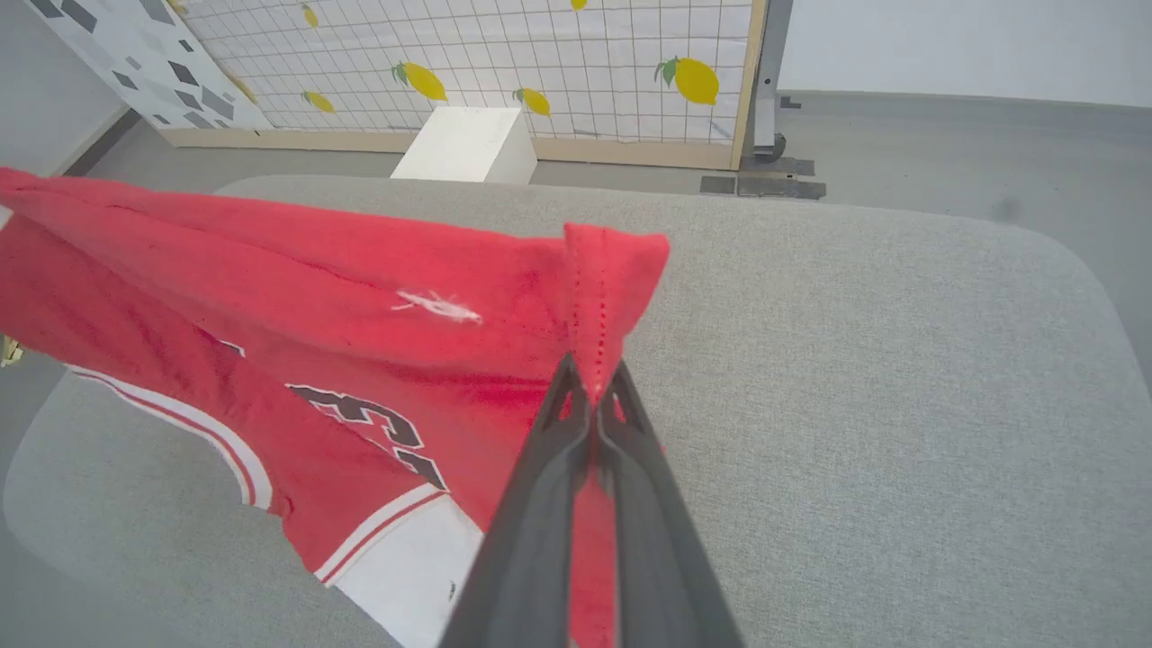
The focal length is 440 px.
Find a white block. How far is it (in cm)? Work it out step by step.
Pixel: (470, 147)
Edges: (413, 141), (532, 146)
Span in the image = sqrt((532 - 413)^2 + (146 - 141)^2) = 119 px
Actual span ≈ 26.3 cm
Distance = focal length * actual span / span in the image = 440 * 26.3 / 119 = 97.2 cm
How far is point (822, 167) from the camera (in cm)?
90.0
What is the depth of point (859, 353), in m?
0.348
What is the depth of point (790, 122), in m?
0.981
